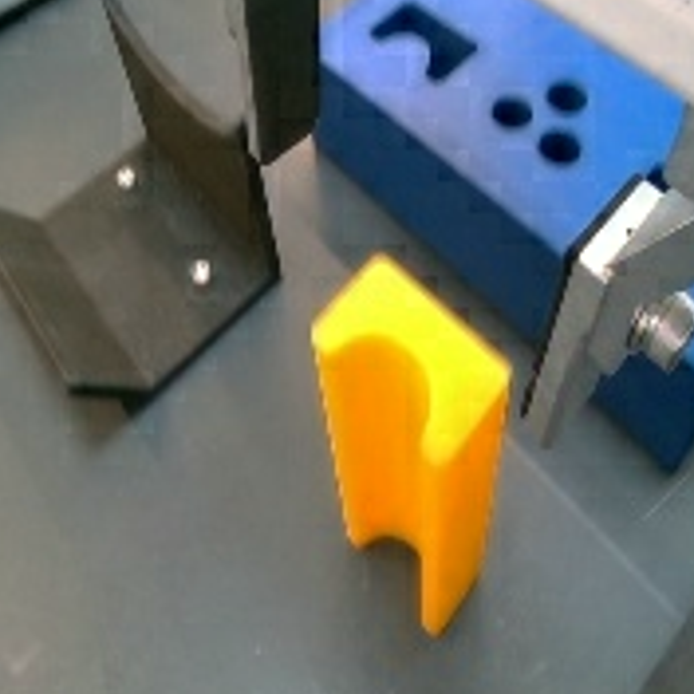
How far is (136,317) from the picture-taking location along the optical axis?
0.302m

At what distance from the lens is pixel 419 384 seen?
0.547 feet

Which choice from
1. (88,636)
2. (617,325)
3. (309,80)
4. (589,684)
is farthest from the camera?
(88,636)

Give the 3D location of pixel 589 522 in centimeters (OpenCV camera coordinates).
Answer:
(9.6, 5.2, 24.0)

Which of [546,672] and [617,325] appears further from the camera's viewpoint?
[546,672]

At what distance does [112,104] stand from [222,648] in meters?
0.277

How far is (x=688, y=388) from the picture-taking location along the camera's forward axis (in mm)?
217

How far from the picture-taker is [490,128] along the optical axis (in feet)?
0.901

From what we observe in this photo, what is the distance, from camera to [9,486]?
0.273 meters

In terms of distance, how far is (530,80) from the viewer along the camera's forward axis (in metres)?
0.288

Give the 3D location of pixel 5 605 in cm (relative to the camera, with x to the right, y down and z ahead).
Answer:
(-13.7, 7.8, 24.8)

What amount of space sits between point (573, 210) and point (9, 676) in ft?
0.850

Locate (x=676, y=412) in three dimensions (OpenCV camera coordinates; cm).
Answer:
(12.4, 1.8, 22.7)

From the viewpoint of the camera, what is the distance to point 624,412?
0.821 feet

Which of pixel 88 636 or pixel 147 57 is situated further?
pixel 147 57

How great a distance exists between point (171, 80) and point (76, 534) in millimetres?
163

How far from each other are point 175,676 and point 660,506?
0.637 ft

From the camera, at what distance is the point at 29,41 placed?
1.435ft

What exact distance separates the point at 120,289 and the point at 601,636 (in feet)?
0.810

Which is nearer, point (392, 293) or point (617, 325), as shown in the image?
point (617, 325)

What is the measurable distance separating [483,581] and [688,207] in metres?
0.164

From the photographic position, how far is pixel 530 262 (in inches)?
10.03

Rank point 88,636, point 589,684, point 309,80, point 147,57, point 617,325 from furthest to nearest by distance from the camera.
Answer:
point 147,57, point 88,636, point 589,684, point 309,80, point 617,325
